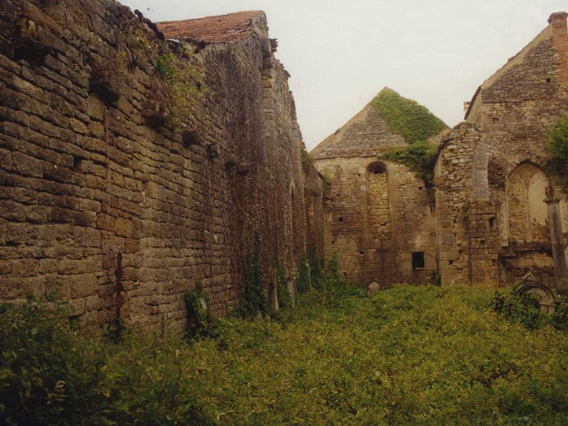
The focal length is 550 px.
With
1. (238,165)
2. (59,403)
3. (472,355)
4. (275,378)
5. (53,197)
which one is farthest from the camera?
(238,165)

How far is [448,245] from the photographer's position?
60.0 feet

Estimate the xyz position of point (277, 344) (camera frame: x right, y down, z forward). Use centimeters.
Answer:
(-10, 215, 907)

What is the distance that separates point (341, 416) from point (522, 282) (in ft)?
26.6

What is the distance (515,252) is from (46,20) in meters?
18.4

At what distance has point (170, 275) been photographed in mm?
7554

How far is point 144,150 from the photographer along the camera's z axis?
273 inches

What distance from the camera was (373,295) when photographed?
18.5 meters

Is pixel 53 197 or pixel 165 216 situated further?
pixel 165 216

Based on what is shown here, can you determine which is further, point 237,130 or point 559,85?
point 559,85

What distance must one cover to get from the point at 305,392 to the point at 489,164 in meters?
16.4

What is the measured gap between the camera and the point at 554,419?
6050mm

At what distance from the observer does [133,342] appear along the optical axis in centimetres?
578

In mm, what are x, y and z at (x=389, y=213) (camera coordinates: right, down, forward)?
(4904, 14, 25721)

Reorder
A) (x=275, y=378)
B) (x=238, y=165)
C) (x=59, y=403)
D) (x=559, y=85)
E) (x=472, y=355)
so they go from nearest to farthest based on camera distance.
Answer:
(x=59, y=403)
(x=275, y=378)
(x=472, y=355)
(x=238, y=165)
(x=559, y=85)

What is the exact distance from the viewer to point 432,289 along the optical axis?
1655cm

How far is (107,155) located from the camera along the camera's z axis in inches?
236

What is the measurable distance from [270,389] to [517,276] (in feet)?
51.7

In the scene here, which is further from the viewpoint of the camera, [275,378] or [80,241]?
[275,378]

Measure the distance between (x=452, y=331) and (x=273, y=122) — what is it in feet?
24.5

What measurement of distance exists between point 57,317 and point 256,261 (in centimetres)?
776

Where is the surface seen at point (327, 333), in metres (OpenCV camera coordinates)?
(0.84, 2.32, 10.61)

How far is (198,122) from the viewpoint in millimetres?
8945
